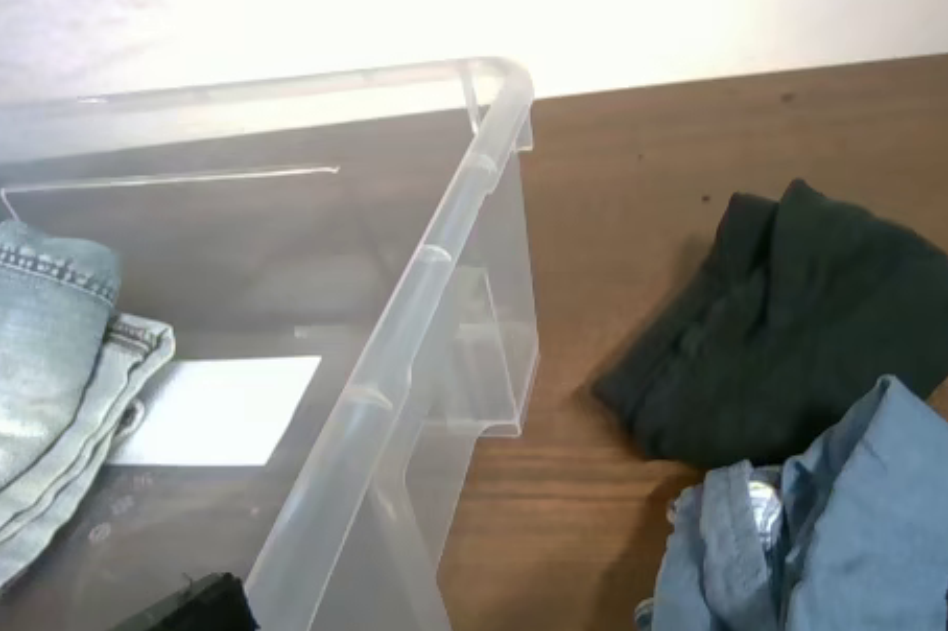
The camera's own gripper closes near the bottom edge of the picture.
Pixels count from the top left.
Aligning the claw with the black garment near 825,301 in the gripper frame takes 101 mm to the right and 20 mm down.
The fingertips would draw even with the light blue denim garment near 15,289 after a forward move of 207 mm.
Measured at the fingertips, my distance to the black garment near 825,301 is 213 mm.
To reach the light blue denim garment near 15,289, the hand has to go left.
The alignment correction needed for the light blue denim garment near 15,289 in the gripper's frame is 245 mm to the left and 22 mm down.
